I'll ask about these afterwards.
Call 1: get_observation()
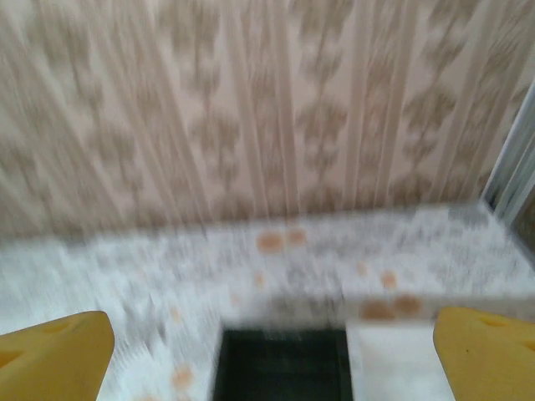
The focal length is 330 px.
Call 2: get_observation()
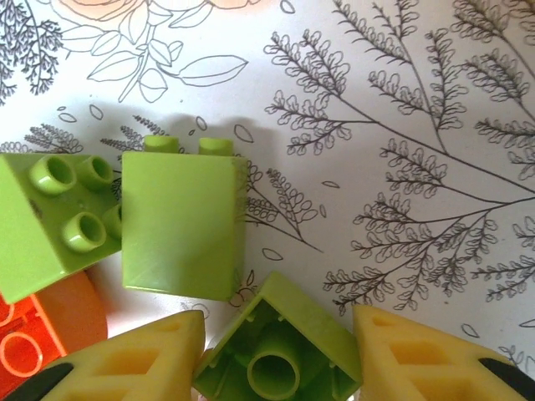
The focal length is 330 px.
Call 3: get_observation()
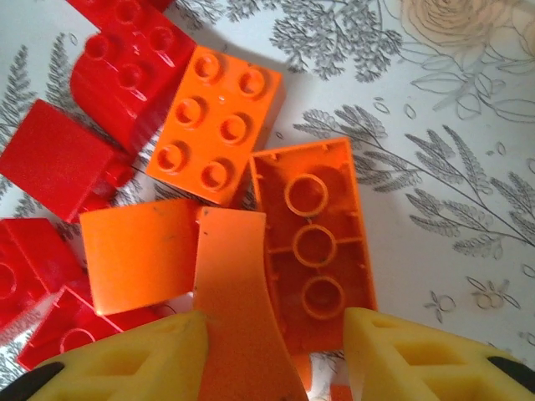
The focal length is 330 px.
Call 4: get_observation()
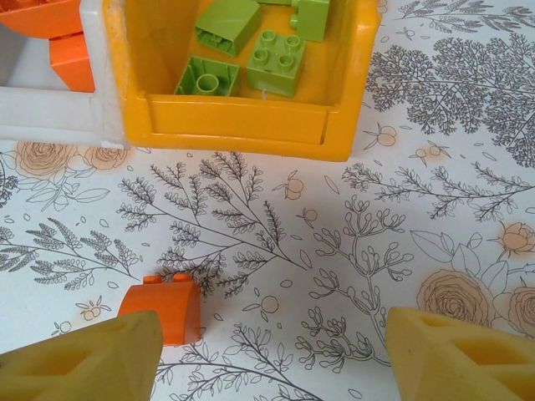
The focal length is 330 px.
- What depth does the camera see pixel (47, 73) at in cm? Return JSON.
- {"answer_cm": 22.5}
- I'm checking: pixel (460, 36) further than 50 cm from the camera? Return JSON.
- {"answer": false}
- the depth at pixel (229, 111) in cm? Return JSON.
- {"answer_cm": 16.4}
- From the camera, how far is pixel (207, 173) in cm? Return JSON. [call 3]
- {"answer_cm": 10.7}
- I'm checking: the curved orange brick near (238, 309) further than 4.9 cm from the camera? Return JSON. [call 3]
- {"answer": true}
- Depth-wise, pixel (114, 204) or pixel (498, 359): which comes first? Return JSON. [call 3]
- {"answer": "pixel (498, 359)"}
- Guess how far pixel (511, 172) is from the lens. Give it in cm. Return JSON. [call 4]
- {"answer_cm": 19.6}
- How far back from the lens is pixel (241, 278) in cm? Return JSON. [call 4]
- {"answer_cm": 17.8}
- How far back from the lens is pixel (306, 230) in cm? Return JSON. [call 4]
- {"answer_cm": 18.7}
